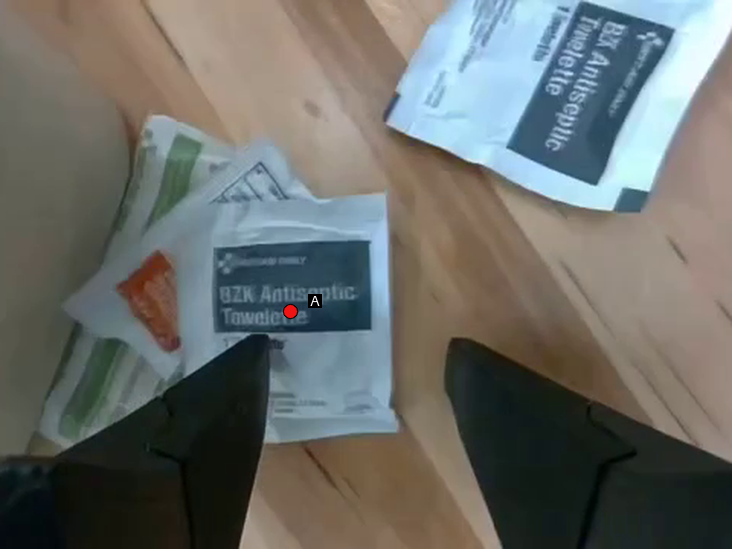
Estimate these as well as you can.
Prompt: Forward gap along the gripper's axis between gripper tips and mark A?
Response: approx. 0.7cm

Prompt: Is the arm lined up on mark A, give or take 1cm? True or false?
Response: false

